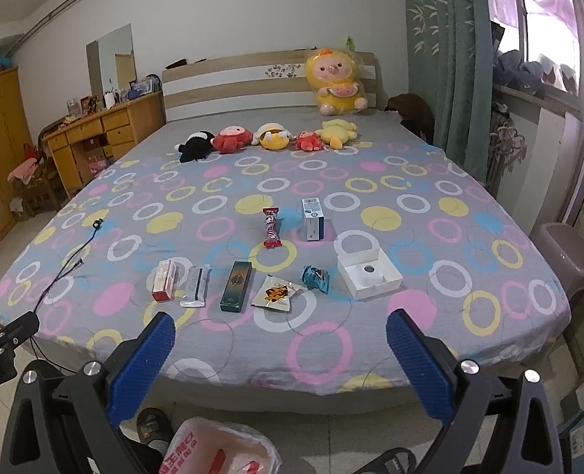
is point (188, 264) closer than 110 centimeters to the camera Yep
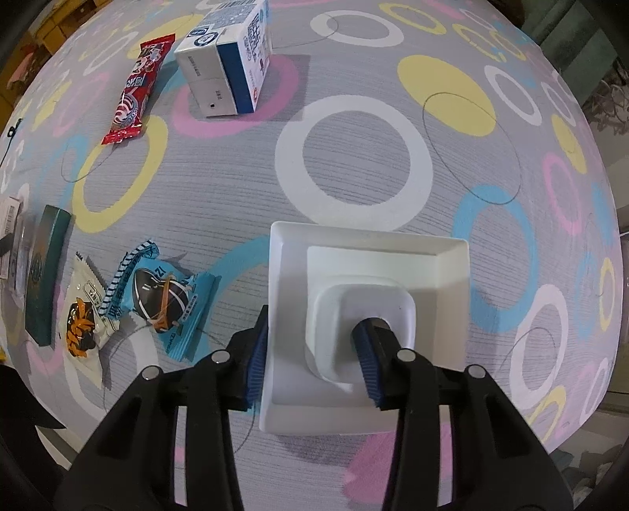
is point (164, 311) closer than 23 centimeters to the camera Yep
